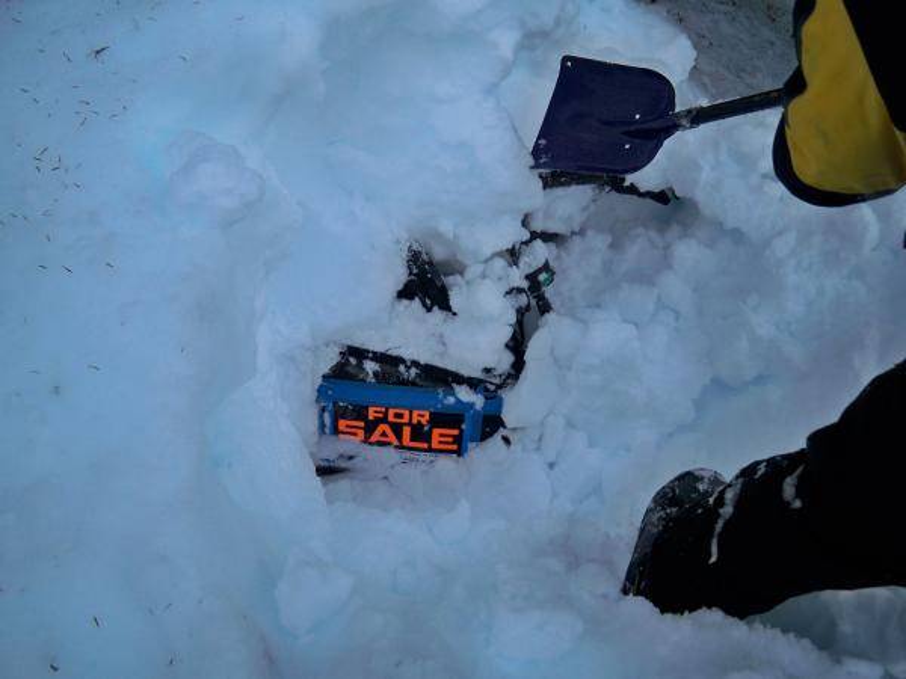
Based on the photo, the length of the black plastic part @ (399, 371) is estimated at 0.32 m.
The camera is separated from the for sale sign by 1.71 m.
The span of the for sale sign along its longest direction is 0.25 m.
